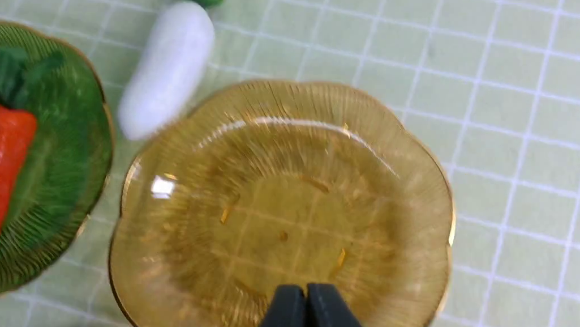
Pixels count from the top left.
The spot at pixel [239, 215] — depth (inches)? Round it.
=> 16 inches
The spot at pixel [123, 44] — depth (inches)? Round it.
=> 18 inches
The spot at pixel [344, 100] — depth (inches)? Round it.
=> 15 inches
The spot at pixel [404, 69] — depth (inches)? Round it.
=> 17 inches
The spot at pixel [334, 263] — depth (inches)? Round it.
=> 16 inches
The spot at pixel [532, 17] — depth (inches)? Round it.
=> 17 inches
